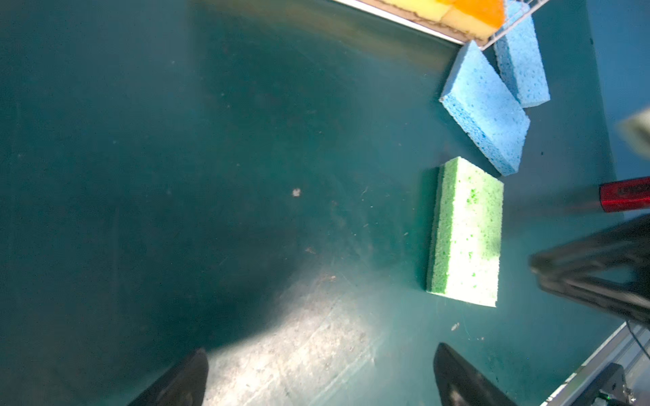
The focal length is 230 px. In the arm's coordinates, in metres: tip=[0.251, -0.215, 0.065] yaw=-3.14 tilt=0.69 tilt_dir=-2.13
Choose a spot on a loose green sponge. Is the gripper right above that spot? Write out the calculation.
Loose green sponge: pixel (464, 235)
Where the gripper would land: (282, 317)
Gap right in the image ≈ 0.150 m
Gap up in the image ≈ 0.051 m
Image right, in the arm's axes = (cos(yaw), sin(yaw)) = (cos(-3.14), sin(-3.14)) = (-1.000, -0.002)
Image up, in the arm's axes = (-sin(yaw), cos(yaw)) = (0.002, -1.000)
Move = gap right * image right + gap up * image up = 0.150 * (-1.000, -0.002) + 0.051 * (0.002, -1.000) = (-0.150, -0.051) m
Target = tip + move = (0.251, -0.215) + (-0.150, -0.051) = (0.101, -0.266) m
Distance to move = sqrt((-0.150)^2 + (-0.051)^2) = 0.158 m
Lined up (within 0.02 m)? 0.158 >= 0.02, so no
